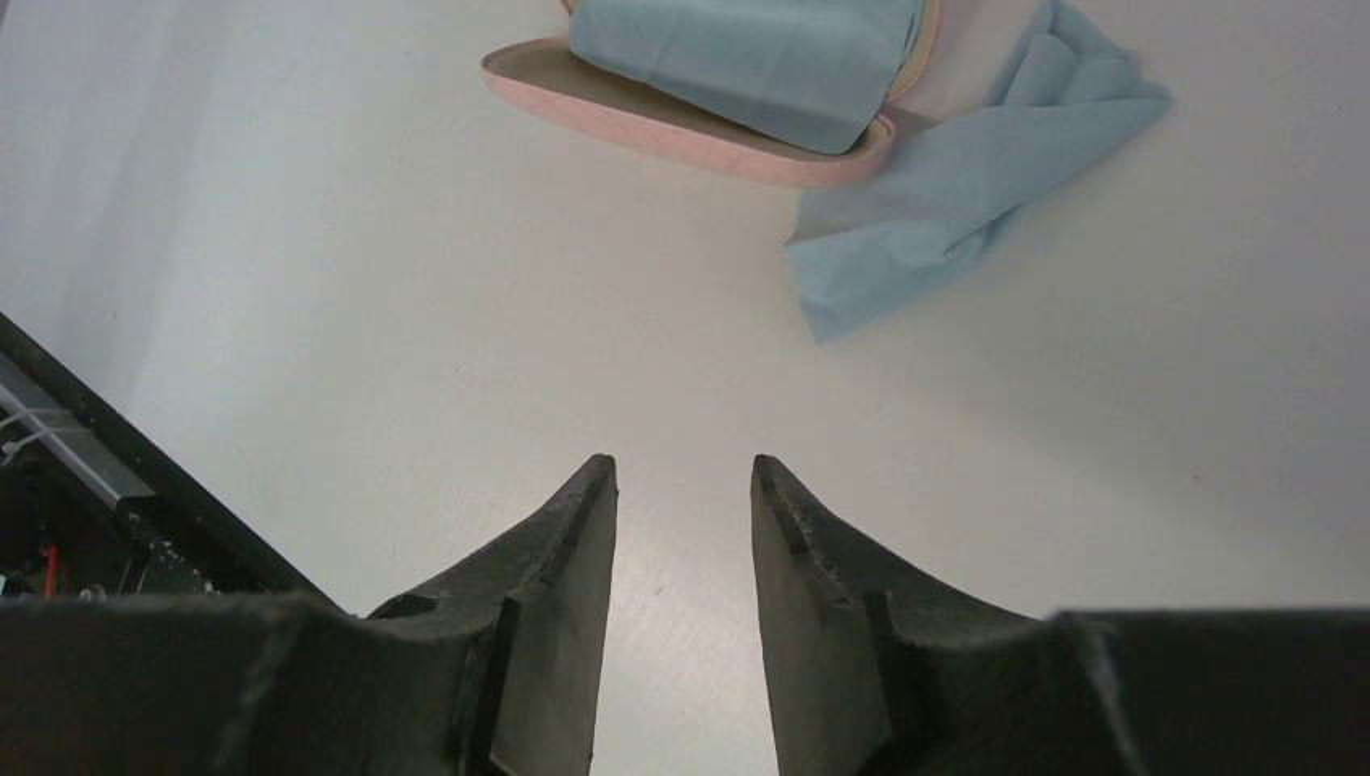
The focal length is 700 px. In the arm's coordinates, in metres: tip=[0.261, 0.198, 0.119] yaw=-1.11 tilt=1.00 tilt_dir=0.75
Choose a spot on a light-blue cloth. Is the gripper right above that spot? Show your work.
Light-blue cloth: pixel (897, 233)
Going straight down, the gripper lands at: (810, 449)
Gap right in the image ≈ 0.035 m
Gap up in the image ≈ 0.072 m
Image right, in the arm's axes = (cos(yaw), sin(yaw)) = (cos(-1.11), sin(-1.11)) = (0.445, -0.896)
Image up, in the arm's axes = (-sin(yaw), cos(yaw)) = (0.896, 0.445)
Move = gap right · image right + gap up · image up = 0.035 · (0.445, -0.896) + 0.072 · (0.896, 0.445) = (0.080, 0.001) m
New position = tip + move = (0.261, 0.198) + (0.080, 0.001) = (0.341, 0.199) m
Length of the move = √(0.080² + 0.001²) = 0.080 m
Lined up (within 0.02 m)? 0.080 ≥ 0.02, so no
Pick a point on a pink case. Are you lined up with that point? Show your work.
Pink case: pixel (540, 76)
Going straight down, the gripper lands at: (810, 449)
Gap right in the image ≈ -0.092 m
Gap up in the image ≈ 0.139 m
Image right, in the arm's axes = (cos(yaw), sin(yaw)) = (cos(-1.11), sin(-1.11)) = (0.445, -0.896)
Image up, in the arm's axes = (-sin(yaw), cos(yaw)) = (0.896, 0.445)
Move = gap right · image right + gap up · image up = -0.092 · (0.445, -0.896) + 0.139 · (0.896, 0.445) = (0.084, 0.144) m
New position = tip + move = (0.261, 0.198) + (0.084, 0.144) = (0.345, 0.342) m
Length of the move = √(0.084² + 0.144²) = 0.167 m
Lined up (within 0.02 m)? 0.167 ≥ 0.02, so no
